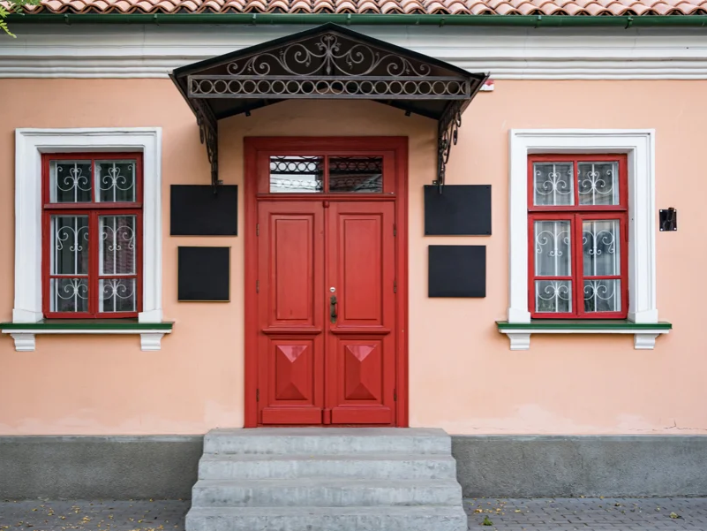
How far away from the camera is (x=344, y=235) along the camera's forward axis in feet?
18.5

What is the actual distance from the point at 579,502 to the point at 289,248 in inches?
131

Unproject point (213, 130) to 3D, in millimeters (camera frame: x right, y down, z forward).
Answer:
(-1208, -1162, 5340)

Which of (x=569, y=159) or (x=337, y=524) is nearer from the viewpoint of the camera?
(x=337, y=524)

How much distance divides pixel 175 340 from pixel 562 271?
11.7 feet

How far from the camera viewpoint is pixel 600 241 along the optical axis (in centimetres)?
577

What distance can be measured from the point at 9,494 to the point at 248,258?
290 cm

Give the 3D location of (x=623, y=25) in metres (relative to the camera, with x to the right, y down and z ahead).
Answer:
(2.34, -2.08, 5.45)

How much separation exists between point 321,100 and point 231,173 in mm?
1042

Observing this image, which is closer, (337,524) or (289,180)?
(337,524)

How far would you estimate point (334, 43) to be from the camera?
15.0 ft

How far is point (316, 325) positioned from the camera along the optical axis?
564 centimetres

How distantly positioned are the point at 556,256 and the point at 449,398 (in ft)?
5.34

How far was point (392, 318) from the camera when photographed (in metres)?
5.65

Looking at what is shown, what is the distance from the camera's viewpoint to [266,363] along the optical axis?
5599 millimetres

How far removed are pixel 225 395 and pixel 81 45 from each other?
3.34m

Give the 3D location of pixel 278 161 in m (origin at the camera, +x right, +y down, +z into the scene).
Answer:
(-0.68, -0.95, 5.66)

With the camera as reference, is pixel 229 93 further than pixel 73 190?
No

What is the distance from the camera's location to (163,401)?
5498 mm

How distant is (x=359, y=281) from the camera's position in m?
5.64

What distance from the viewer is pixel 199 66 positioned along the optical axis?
452 centimetres
